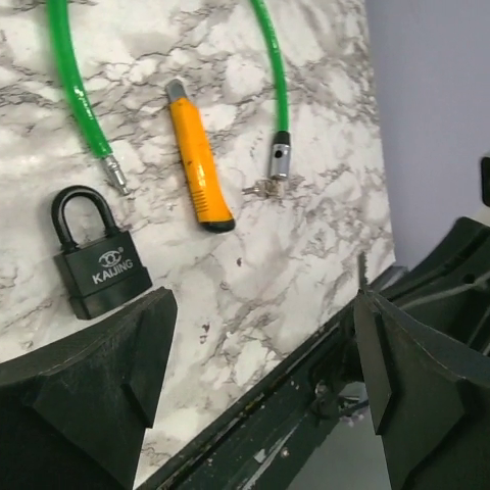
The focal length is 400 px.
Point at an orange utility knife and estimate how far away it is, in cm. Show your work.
Position in the image: (213, 214)
Opposite edges: (171, 82), (220, 232)
Apparent size = √((220 − 171)² + (232 − 82)²) = 158 px
Actual size ≈ 14.1 cm
Distance from the camera = focal length × actual size / apparent size = 400 × 14.1 / 158 = 35.7 cm
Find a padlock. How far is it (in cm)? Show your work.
Position in the image: (105, 275)
Opposite edges: (56, 264), (127, 230)
Apparent size = √((127 − 56)² + (264 − 230)²) = 79 px
Actual size ≈ 5.2 cm
Distance from the camera = focal length × actual size / apparent size = 400 × 5.2 / 79 = 26.3 cm
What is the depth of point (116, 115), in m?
0.314
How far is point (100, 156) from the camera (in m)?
0.295
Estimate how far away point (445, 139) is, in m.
0.725
